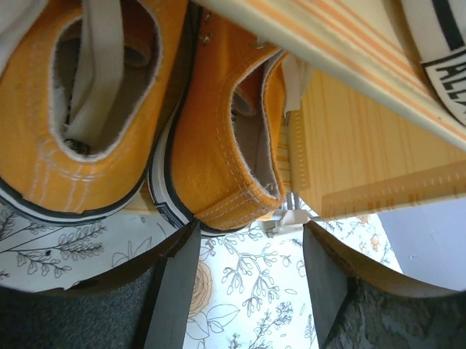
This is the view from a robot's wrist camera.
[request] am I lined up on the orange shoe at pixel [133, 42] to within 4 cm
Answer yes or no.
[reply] No
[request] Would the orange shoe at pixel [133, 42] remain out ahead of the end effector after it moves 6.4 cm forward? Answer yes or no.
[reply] No
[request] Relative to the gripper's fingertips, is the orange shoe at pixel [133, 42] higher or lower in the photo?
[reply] Higher
